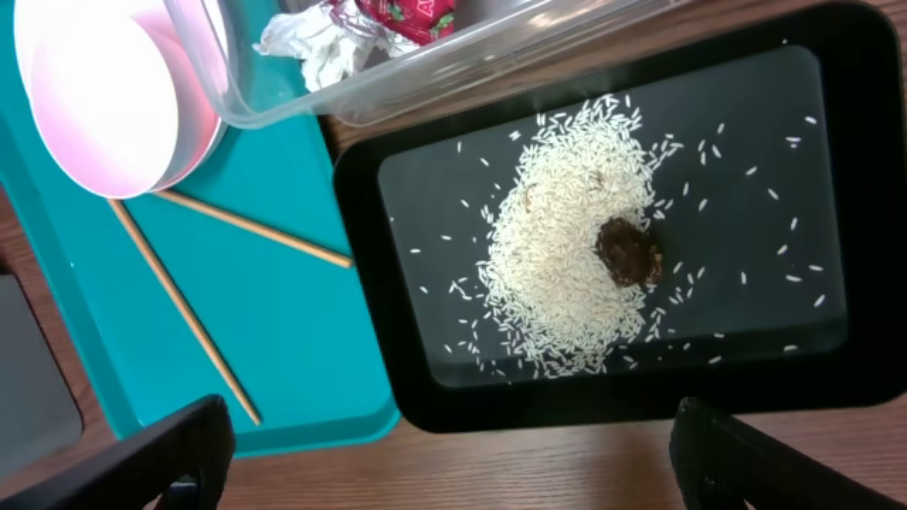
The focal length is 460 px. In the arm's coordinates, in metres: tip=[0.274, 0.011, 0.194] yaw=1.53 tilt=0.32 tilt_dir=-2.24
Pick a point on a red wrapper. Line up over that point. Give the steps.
Red wrapper: pixel (407, 23)
Where the gripper would land: (534, 235)
Gap right in the image ≈ -0.061 m
Gap up in the image ≈ 0.111 m
Image right, in the arm's axes = (cos(yaw), sin(yaw)) = (cos(1.53), sin(1.53)) = (0.041, 0.999)
Image up, in the arm's axes = (-sin(yaw), cos(yaw)) = (-0.999, 0.041)
Move = gap right × image right + gap up × image up = -0.061 × (0.041, 0.999) + 0.111 × (-0.999, 0.041) = (-0.113, -0.056) m
Goal = tip + move = (0.274, 0.011) + (-0.113, -0.056) = (0.161, -0.045) m
Length of the move = √((-0.113)² + (-0.056)²) = 0.126 m
Lined up before the move (within 0.02 m)? 0.126 ≥ 0.02, so no
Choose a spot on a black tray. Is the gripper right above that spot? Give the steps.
Black tray: pixel (824, 48)
Where the gripper would land: (534, 235)
Gap right in the image ≈ 0.133 m
Gap up in the image ≈ 0.101 m
Image right, in the arm's axes = (cos(yaw), sin(yaw)) = (cos(1.53), sin(1.53)) = (0.041, 0.999)
Image up, in the arm's axes = (-sin(yaw), cos(yaw)) = (-0.999, 0.041)
Move = gap right × image right + gap up × image up = 0.133 × (0.041, 0.999) + 0.101 × (-0.999, 0.041) = (-0.095, 0.137) m
Goal = tip + move = (0.274, 0.011) + (-0.095, 0.137) = (0.179, 0.148) m
Length of the move = √((-0.095)² + 0.137²) = 0.167 m
Lined up (within 0.02 m)? 0.167 ≥ 0.02, so no
